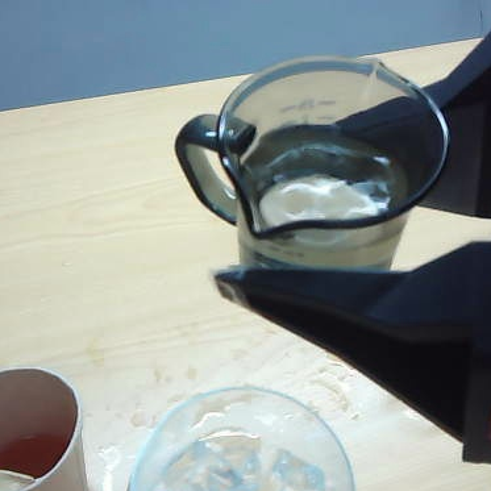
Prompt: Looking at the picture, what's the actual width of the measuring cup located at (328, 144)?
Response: Roughly 3.0 in

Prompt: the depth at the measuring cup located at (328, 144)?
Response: Roughly 6.8 in

